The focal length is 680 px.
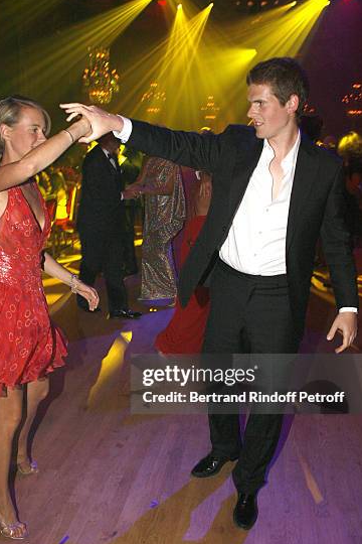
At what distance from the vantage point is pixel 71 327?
16.4ft

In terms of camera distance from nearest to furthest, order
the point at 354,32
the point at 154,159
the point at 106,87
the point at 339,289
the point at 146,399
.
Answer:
the point at 339,289, the point at 146,399, the point at 154,159, the point at 106,87, the point at 354,32

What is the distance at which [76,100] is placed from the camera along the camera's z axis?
13.0m

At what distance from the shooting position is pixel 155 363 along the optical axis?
4386 millimetres

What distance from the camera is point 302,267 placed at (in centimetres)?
252

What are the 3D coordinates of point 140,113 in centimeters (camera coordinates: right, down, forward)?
(-82, -317, 1360)

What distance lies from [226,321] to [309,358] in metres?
2.24

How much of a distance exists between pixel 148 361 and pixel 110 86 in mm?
6515

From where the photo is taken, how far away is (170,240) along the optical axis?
5910 millimetres

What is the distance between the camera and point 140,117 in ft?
43.8

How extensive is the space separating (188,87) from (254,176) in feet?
43.2

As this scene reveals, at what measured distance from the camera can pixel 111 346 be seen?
480 cm

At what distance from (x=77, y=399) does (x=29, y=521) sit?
4.11ft

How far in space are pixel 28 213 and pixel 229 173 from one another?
2.45 ft

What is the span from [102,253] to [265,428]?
10.9ft

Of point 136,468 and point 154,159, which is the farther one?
point 154,159

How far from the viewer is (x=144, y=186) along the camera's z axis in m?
5.41

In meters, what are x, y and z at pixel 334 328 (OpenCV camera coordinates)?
(0.58, 0.22, 2.57)

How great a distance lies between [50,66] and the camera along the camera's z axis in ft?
40.8

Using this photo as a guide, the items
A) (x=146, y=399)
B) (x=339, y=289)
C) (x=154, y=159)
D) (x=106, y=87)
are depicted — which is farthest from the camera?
(x=106, y=87)

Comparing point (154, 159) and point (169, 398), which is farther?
point (154, 159)

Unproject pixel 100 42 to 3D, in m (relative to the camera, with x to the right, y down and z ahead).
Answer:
(-1.48, -4.18, 12.43)

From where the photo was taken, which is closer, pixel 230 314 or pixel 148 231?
pixel 230 314
